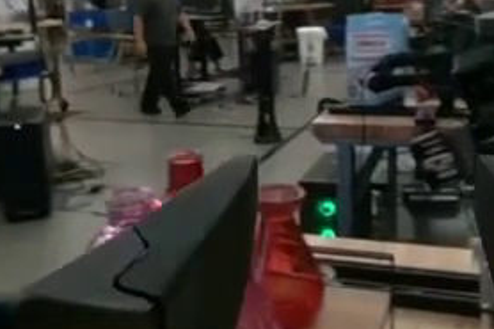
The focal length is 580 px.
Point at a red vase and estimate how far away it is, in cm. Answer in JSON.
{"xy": [292, 272], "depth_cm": 42.2}
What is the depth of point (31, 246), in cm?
285.0
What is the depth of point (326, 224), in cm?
220.4
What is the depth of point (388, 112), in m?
1.824
